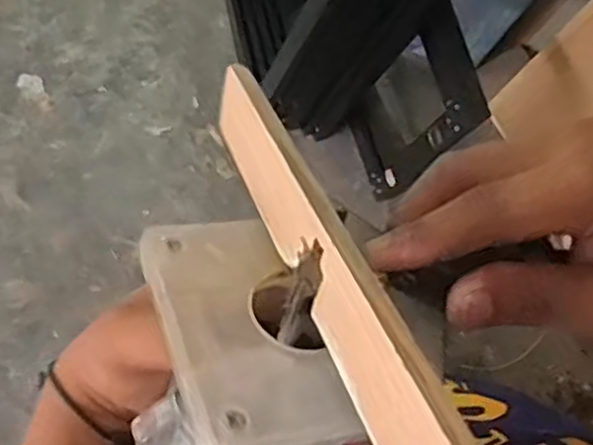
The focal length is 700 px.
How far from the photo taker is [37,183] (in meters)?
1.375

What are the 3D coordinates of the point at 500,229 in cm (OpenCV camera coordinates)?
(6.4, 0.3, 22.9)

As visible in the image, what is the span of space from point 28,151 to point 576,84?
100.6 cm

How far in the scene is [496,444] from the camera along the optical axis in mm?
315

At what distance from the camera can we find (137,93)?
1.472 meters

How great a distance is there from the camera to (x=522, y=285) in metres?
0.237

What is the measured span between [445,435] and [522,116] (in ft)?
4.186

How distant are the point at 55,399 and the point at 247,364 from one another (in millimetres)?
126

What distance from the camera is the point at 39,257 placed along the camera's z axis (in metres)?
1.387

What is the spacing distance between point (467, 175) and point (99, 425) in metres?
0.183

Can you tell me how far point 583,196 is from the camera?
0.742 ft

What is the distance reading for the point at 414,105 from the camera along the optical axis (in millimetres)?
1450

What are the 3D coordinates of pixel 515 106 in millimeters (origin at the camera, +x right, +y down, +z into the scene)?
(406, -216, 1360)

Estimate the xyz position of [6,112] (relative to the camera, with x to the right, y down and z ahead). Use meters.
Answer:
(-0.586, -0.221, 1.384)

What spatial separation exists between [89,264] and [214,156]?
13.37 inches

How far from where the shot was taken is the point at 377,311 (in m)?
0.193

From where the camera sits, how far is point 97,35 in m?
1.451

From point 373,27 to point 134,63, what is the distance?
24.19 inches
